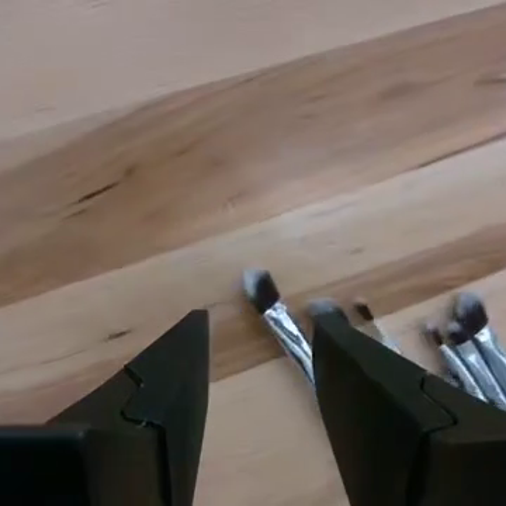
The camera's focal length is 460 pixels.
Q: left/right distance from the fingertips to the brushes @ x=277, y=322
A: right 0.9 cm
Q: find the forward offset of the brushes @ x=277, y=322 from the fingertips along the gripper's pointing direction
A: 3.3 cm
